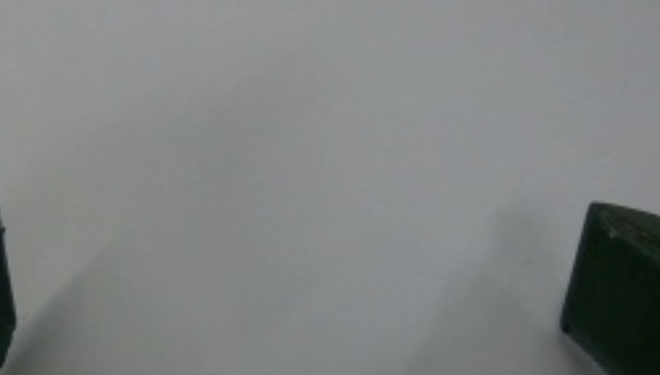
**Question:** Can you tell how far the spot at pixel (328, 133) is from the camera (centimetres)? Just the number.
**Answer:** 12.5

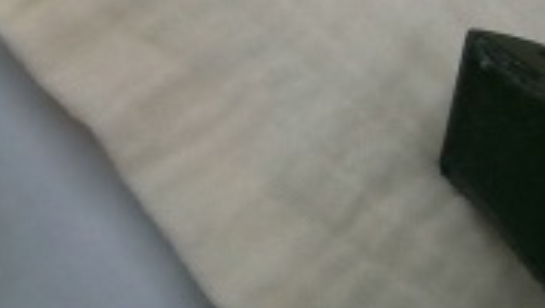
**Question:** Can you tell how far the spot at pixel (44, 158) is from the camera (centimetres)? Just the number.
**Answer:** 9.9

